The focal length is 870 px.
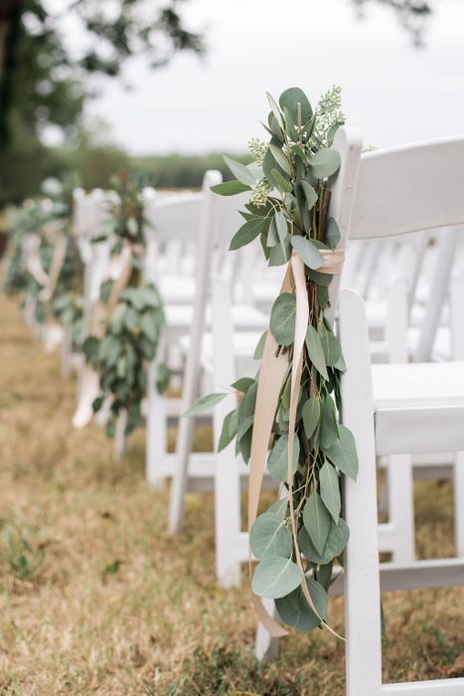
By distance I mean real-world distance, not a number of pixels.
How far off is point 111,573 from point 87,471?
100 centimetres

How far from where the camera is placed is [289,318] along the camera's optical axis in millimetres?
1319

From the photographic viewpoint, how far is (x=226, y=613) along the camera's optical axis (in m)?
2.01

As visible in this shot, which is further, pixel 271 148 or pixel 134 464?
pixel 134 464

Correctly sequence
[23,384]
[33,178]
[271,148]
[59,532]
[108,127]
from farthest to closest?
[108,127]
[33,178]
[23,384]
[59,532]
[271,148]

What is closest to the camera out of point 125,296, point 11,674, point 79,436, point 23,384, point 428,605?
point 11,674

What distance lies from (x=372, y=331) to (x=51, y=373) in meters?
3.11

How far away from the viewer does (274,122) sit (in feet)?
4.28

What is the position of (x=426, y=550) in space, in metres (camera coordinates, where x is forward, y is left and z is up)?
(2.52, -0.57, -0.59)

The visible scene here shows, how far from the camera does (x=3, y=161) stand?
30.8 m

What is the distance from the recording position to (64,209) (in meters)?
5.06

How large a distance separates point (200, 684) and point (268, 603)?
0.20 metres

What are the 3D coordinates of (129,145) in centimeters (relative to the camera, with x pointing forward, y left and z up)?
(2995, 354, 699)

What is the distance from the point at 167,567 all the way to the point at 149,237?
4.25ft

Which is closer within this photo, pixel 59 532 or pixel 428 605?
pixel 428 605

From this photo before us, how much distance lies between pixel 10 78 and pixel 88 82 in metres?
1.43

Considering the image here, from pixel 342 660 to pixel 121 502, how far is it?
4.03 ft

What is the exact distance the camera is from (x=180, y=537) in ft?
8.46

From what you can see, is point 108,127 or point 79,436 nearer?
point 79,436

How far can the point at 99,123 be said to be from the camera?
136 feet

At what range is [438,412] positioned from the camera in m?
1.33

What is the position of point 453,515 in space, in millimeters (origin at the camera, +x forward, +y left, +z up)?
(2906, -743, -562)

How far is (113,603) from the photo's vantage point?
2.05m
